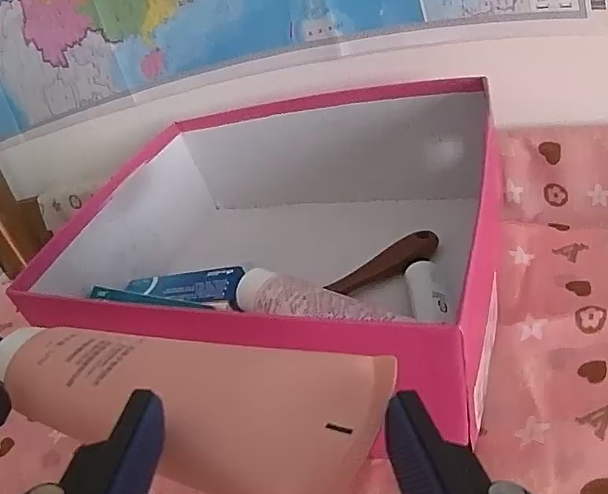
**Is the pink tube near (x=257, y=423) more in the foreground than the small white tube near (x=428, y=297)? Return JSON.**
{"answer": true}

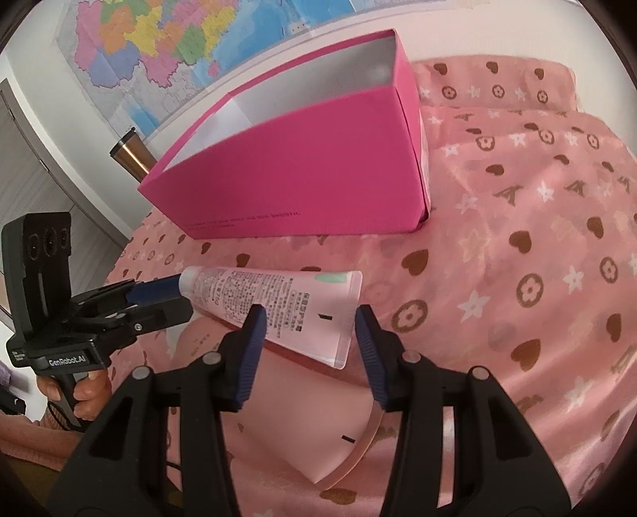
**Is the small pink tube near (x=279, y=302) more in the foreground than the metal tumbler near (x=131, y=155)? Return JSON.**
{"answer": true}

